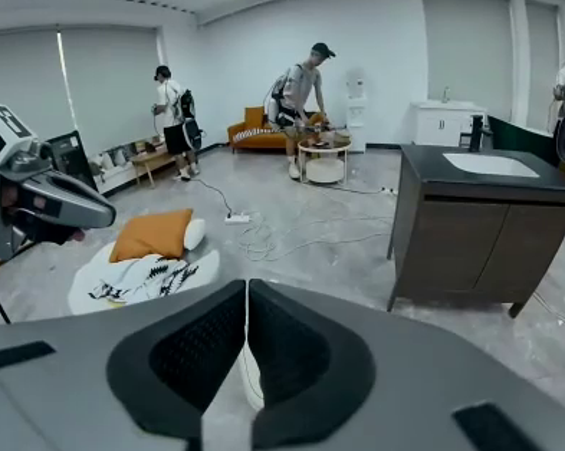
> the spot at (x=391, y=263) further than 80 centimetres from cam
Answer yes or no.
Yes
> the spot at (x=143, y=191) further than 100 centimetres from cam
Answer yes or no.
Yes
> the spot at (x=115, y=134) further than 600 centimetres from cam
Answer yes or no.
No
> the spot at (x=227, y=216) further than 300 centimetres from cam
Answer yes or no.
No
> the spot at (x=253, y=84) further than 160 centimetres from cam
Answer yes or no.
Yes
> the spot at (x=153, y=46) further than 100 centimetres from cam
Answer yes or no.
Yes
